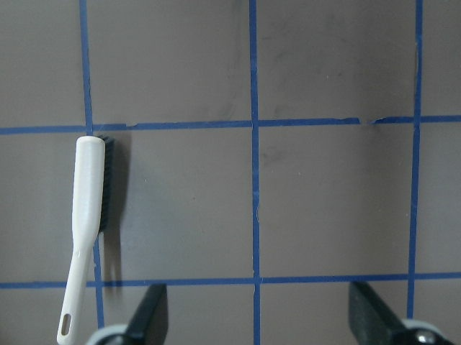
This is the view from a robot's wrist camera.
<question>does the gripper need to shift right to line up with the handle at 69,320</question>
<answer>No.</answer>
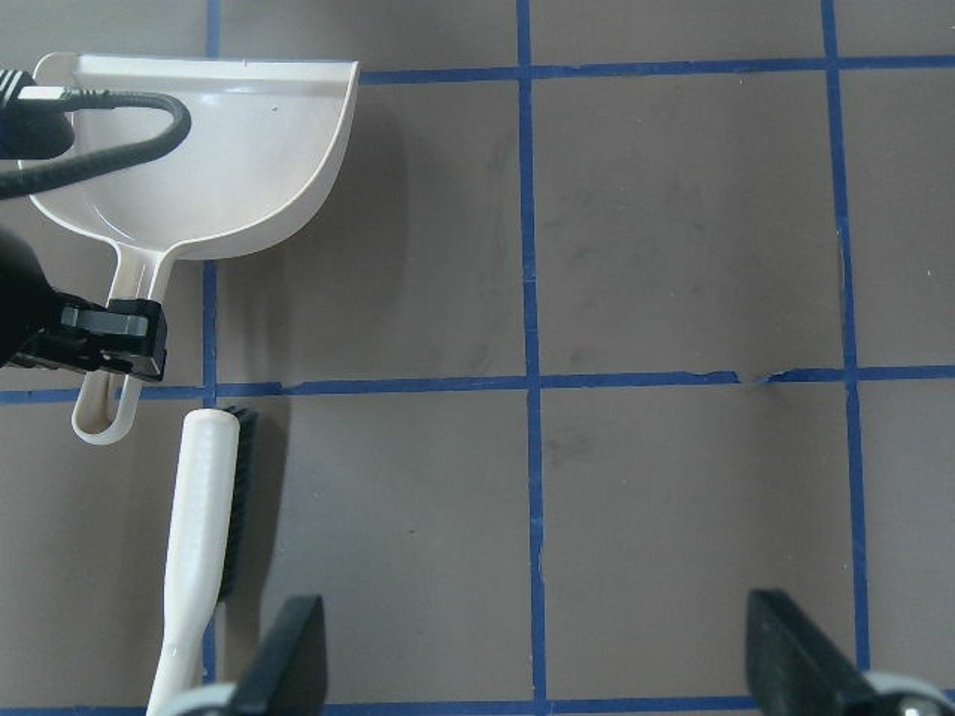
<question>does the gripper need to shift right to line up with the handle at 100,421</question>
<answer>No.</answer>
